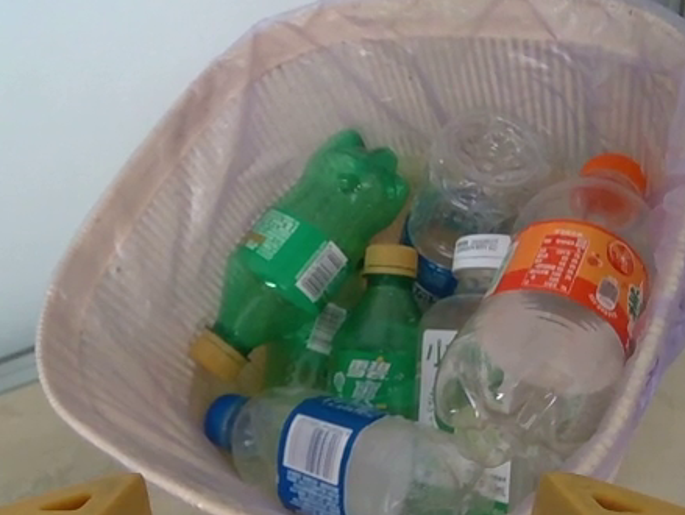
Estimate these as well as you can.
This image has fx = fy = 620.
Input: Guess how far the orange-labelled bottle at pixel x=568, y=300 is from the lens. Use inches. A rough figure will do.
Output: 9 in from the camera.
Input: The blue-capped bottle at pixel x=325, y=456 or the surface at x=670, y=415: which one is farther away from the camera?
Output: The surface at x=670, y=415 is more distant.
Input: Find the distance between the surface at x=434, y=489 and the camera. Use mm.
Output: I'd say 252 mm.
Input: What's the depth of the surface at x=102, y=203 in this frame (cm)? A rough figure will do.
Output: It's about 29 cm away.
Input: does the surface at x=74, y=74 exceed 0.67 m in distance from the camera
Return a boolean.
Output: False
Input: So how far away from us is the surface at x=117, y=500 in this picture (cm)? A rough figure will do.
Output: Maybe 8 cm.
